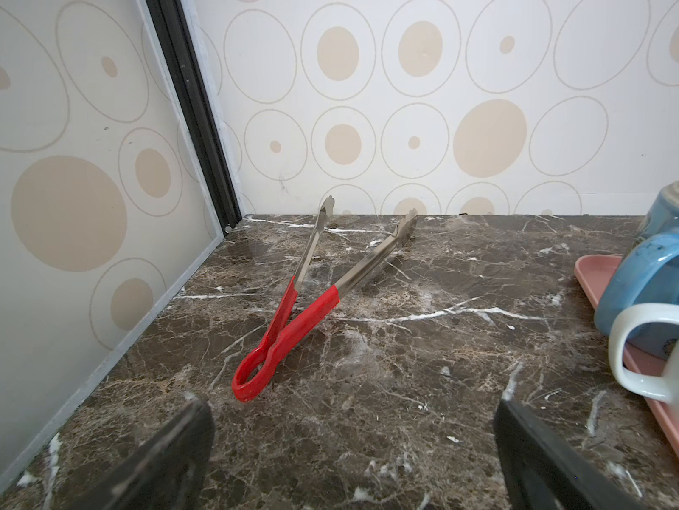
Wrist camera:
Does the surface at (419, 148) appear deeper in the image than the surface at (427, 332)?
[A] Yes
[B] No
[A] Yes
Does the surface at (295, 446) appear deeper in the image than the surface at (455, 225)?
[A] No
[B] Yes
[A] No
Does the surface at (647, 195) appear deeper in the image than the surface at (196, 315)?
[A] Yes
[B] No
[A] Yes
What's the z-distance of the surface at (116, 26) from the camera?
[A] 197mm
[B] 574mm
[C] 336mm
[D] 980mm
[C] 336mm
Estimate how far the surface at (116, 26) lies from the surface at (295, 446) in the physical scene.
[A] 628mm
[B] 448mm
[B] 448mm
